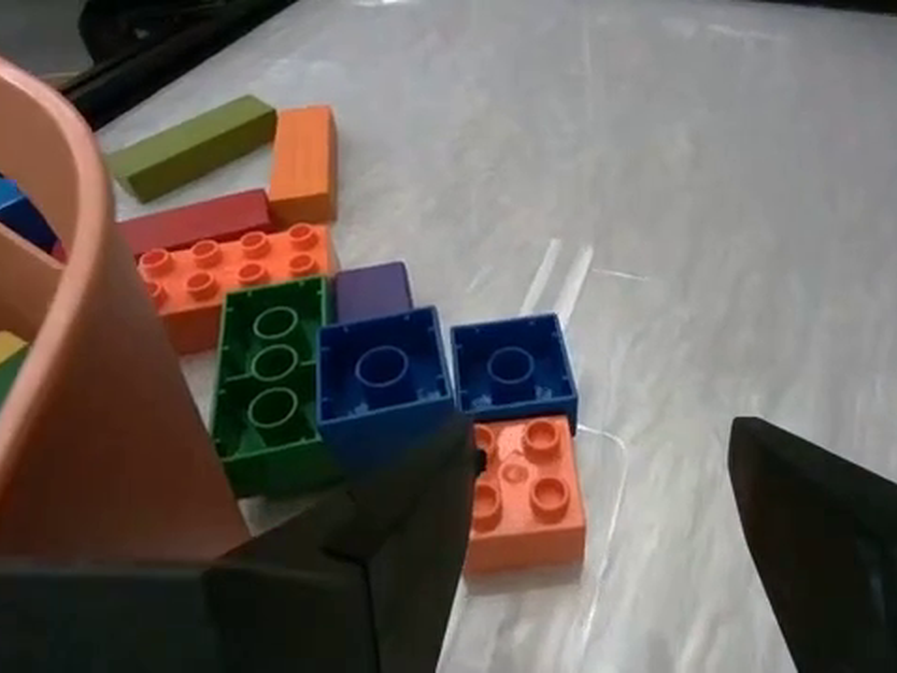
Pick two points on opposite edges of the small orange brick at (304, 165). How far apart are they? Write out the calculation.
Real size ≈ 2.6 cm
Opposite edges: (273, 165), (335, 165)
Size in the image = 335 - 273 = 62 px
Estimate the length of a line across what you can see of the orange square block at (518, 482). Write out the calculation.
Real size ≈ 3.6 cm
Opposite edges: (512, 422), (527, 567)
Size in the image = √((527 - 512)² + (567 - 422)²) = 146 px
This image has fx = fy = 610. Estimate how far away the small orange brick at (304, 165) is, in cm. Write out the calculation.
Depth = focal length · real size / size in the image = 610 · 2.6 / 62 = 25.6 cm
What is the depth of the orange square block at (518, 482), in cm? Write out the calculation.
Depth = focal length · real size / size in the image = 610 · 3.6 / 146 = 15.0 cm
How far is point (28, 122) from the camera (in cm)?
8.3
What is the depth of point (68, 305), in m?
0.066
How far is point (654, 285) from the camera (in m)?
0.222
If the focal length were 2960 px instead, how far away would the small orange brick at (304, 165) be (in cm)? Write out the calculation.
Depth = focal length · real size / size in the image = 2960 · 2.6 / 62 = 124.1 cm
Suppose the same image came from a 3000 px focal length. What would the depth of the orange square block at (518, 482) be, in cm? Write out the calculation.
Depth = focal length · real size / size in the image = 3000 · 3.6 / 146 = 74.0 cm
